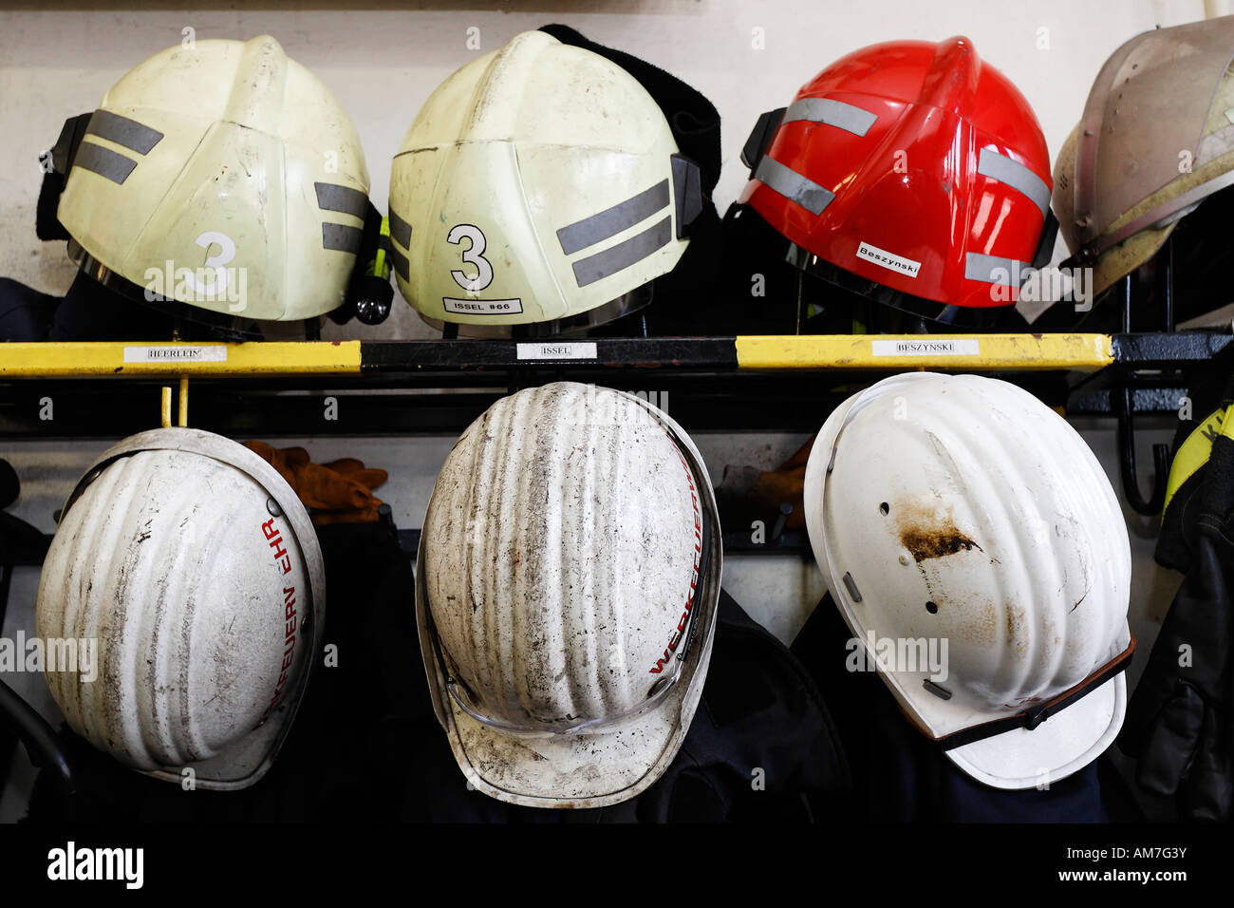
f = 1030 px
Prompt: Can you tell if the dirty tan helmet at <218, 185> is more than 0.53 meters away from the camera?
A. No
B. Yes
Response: B.

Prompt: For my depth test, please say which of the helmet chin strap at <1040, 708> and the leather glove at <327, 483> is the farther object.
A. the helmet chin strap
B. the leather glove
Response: B.

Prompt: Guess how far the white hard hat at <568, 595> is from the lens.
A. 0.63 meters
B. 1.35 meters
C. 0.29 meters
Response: A.

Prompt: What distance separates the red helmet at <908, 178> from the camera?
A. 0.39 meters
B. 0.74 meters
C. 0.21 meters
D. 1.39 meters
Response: B.

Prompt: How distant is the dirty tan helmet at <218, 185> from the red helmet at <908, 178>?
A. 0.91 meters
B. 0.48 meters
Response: B.

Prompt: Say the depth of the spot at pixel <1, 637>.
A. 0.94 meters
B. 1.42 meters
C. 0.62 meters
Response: A.

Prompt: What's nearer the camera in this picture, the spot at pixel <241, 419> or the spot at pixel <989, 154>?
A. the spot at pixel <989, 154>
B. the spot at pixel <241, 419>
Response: A.

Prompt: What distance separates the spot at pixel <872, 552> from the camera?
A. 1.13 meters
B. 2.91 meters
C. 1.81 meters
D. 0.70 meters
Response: D.

